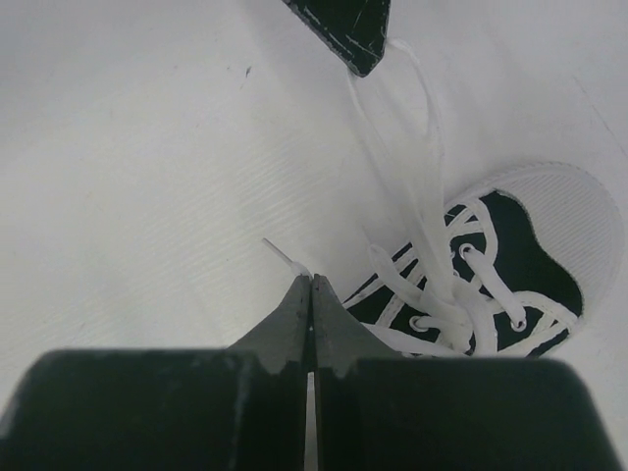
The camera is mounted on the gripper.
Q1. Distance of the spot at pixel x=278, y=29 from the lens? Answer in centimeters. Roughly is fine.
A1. 25 cm

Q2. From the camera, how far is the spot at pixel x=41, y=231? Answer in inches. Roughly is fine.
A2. 10 in

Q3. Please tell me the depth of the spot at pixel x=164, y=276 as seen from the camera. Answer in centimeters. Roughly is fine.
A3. 24 cm

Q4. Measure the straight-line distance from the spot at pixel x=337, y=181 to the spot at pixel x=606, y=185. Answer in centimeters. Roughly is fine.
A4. 16 cm

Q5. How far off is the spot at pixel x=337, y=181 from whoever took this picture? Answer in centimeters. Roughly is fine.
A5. 24 cm

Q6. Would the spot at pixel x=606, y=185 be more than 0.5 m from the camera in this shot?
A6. No

